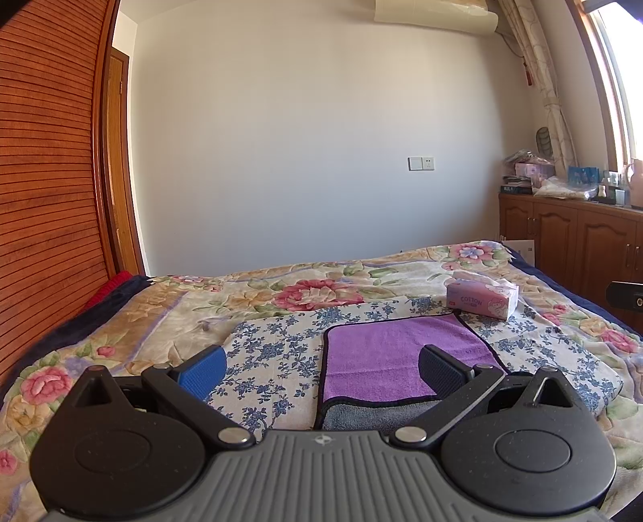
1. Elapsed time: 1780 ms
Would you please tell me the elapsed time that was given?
1780 ms
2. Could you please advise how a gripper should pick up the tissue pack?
Grip it gently by its sides so that it isn't crushed.
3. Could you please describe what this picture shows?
A black gripper is held in front of a bed with floral covers, a purple cloth and a tissue pack on it, in a bedroom with a white wall and wooden cabinets.
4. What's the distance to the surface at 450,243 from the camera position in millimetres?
1932 millimeters
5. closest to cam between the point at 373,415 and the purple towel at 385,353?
the point at 373,415
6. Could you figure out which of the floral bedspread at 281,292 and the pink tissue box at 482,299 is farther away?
the floral bedspread
